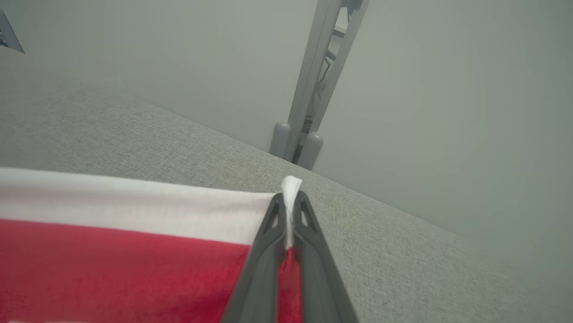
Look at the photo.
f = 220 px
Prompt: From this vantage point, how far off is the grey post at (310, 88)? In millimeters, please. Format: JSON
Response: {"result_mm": 437}

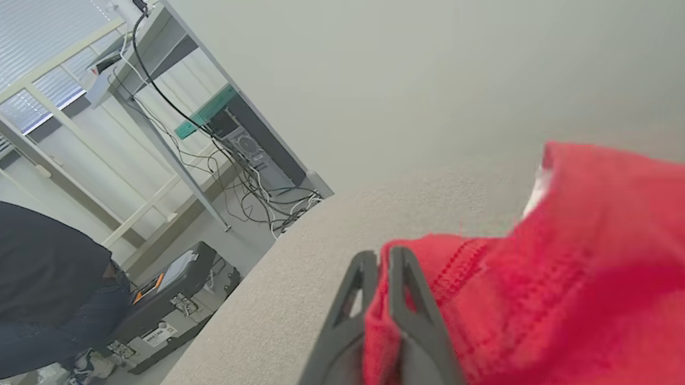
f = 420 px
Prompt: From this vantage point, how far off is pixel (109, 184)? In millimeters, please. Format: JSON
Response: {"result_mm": 2264}

